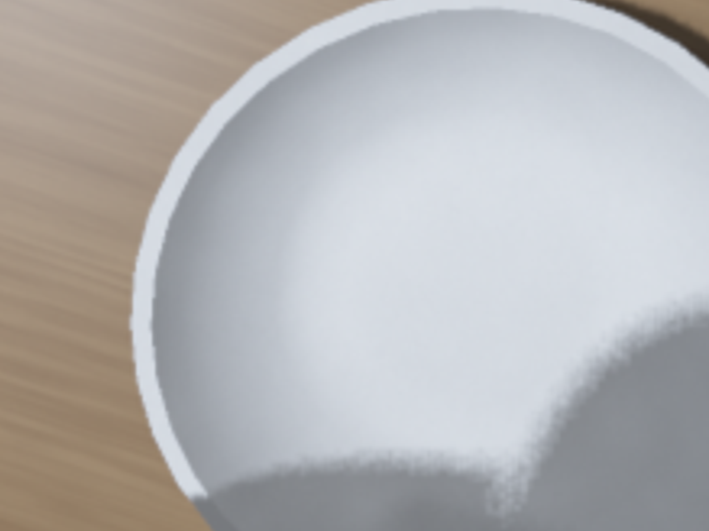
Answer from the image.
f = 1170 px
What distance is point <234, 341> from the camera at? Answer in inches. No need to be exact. Looks like 8 inches.
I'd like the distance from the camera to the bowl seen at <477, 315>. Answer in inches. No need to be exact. It's 8 inches away.
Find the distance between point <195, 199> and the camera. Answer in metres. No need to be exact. Maybe 0.18 metres.
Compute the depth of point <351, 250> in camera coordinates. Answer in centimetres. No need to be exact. About 20 centimetres from the camera.
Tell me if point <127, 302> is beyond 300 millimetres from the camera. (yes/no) no
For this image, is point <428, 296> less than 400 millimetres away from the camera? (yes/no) yes
